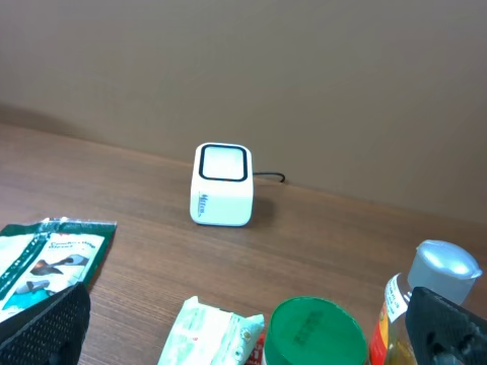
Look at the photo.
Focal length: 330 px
- the package at (45,254) L/R of the gripper: left
- camera-to-package at (45,254) distance (cm): 35.9
